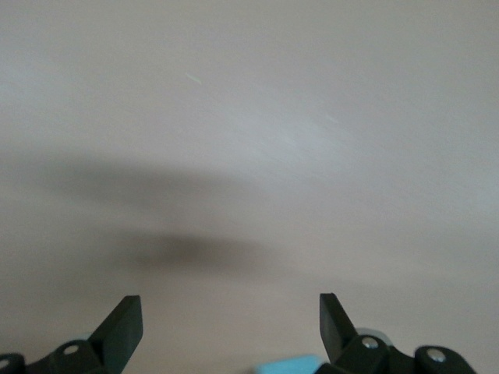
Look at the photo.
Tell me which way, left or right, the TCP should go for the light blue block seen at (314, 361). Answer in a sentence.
From the hand's current position, the light blue block seen at (314, 361) is to the right.

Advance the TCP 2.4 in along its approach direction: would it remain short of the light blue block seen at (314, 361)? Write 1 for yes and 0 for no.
1

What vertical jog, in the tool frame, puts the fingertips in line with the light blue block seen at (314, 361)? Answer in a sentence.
For the arm to point straight at the light blue block seen at (314, 361), its up/down shift in the gripper's own frame is 5.4 in down.

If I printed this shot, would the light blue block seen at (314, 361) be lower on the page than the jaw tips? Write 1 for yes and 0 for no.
1.

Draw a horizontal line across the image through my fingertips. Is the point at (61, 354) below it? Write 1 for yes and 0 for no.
1.

